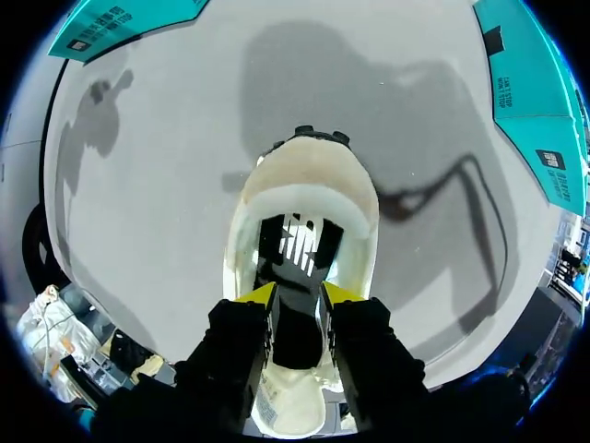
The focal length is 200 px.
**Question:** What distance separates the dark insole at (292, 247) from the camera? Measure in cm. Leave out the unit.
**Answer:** 14.1

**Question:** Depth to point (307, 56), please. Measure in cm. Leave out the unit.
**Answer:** 13.8

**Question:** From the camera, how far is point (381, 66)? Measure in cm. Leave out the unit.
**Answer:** 13.6

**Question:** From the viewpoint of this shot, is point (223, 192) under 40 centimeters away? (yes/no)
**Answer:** Yes.

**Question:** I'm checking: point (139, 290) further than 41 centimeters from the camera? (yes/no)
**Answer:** No.

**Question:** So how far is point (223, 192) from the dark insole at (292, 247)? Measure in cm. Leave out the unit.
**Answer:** 8.6

